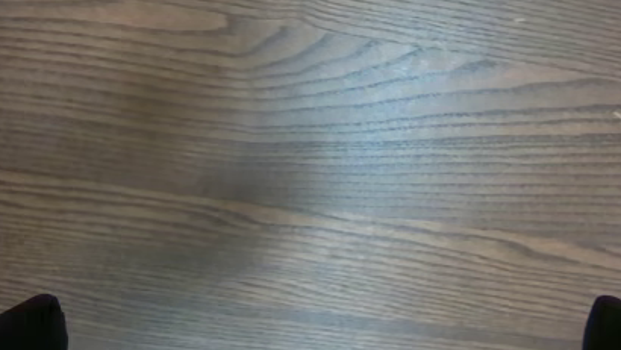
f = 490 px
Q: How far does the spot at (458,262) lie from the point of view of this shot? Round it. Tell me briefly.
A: Roughly 35 cm from the viewpoint.
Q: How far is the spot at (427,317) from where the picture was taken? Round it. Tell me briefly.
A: Estimated at 35 cm.
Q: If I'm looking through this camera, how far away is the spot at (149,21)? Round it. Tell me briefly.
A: 32 cm or so.
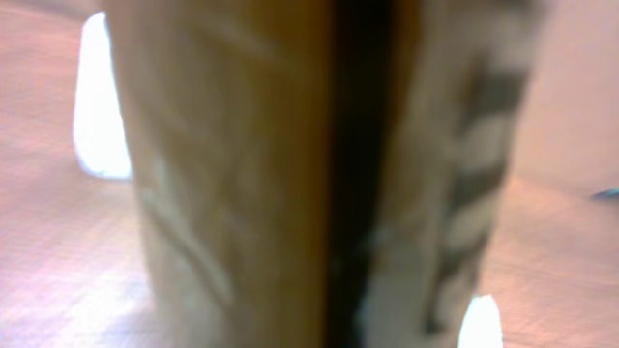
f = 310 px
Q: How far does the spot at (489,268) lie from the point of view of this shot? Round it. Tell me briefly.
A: Roughly 40 cm from the viewpoint.
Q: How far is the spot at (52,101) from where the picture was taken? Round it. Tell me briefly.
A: Estimated at 29 cm.
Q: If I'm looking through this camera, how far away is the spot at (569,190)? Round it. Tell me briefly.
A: 55 cm or so.
